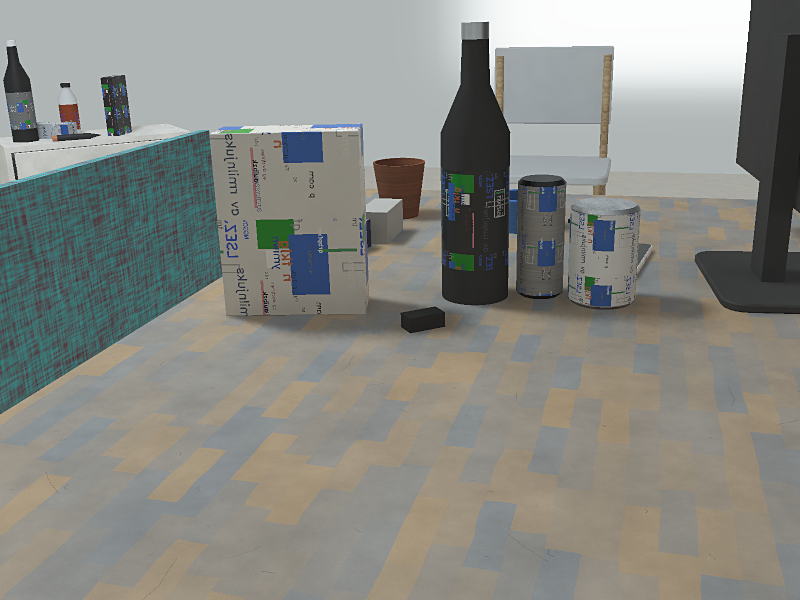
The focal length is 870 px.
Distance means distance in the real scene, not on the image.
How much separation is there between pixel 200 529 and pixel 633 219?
570mm

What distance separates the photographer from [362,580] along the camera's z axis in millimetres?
507

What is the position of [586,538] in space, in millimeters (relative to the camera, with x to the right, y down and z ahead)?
(116, 148, 542)

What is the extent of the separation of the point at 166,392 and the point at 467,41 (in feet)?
1.54

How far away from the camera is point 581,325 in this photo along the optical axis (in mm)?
904

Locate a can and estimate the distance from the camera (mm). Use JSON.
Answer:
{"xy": [540, 236], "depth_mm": 962}

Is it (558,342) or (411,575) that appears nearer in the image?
(411,575)

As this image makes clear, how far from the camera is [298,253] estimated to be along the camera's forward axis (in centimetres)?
93.5

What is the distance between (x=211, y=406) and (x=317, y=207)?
10.62 inches

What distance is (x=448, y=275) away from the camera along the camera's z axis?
0.98 m

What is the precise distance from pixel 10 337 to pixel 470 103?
28.33 inches

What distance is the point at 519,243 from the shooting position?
0.98 m

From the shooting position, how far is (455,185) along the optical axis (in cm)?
94.0

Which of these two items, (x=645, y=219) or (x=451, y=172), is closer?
(x=451, y=172)

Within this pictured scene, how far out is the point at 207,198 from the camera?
1.72m

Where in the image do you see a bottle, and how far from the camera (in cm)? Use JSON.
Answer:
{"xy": [475, 182], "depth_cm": 93.1}

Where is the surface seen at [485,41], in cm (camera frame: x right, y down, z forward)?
(8.9, -27.0, 91.2)

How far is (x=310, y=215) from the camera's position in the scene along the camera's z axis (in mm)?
922
